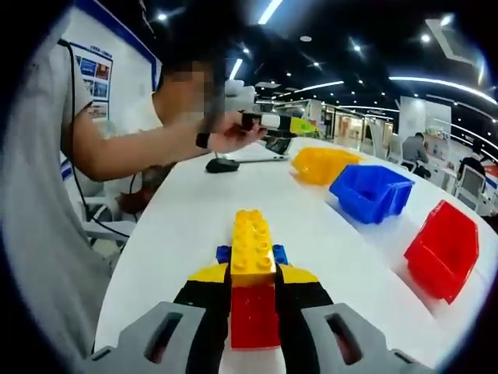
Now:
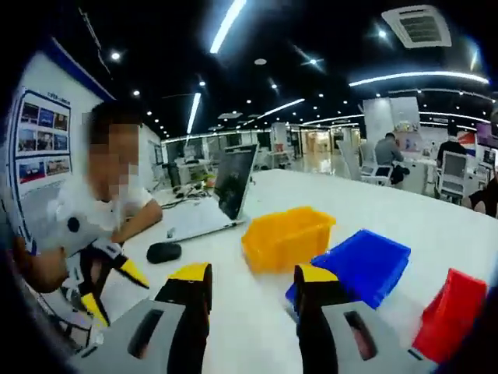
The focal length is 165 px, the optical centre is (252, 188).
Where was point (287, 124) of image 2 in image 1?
[323, 103]
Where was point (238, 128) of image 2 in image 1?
[273, 98]
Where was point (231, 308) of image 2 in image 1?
[287, 198]
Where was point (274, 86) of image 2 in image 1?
[316, 64]
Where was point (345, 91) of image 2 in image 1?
[385, 83]
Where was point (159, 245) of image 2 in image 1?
[219, 159]
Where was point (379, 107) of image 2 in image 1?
[414, 107]
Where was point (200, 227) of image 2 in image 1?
[251, 157]
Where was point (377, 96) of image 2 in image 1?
[415, 96]
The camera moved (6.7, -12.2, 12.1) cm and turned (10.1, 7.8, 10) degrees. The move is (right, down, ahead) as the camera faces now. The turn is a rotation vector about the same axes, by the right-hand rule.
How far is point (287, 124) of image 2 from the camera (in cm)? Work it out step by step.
Same point in image 1: (323, 103)
Lens distortion: too large to triangulate
Depth by eye ≈ 509.7 cm
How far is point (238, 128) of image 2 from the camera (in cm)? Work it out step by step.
Same point in image 1: (273, 98)
Lens distortion: too large to triangulate
Depth by eye ≈ 534.6 cm
